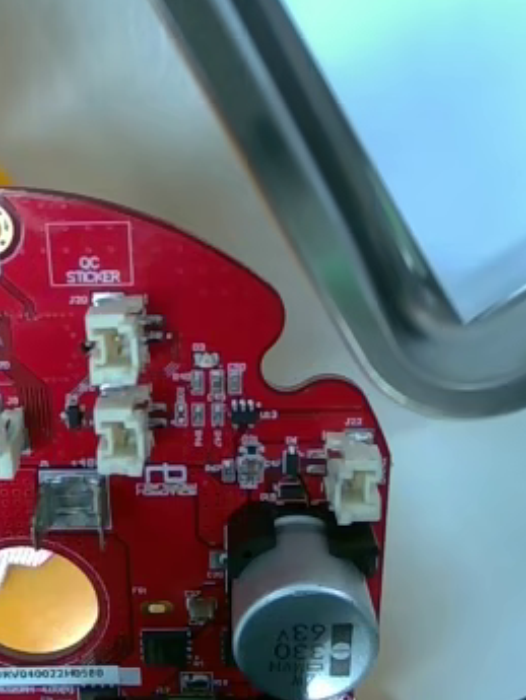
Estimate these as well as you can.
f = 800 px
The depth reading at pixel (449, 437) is 268 mm.
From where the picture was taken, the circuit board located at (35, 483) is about 97 mm away.
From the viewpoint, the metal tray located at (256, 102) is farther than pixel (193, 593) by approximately 80 mm.
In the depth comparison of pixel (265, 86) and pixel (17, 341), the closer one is pixel (17, 341).
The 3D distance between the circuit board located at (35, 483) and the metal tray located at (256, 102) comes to 117 mm.
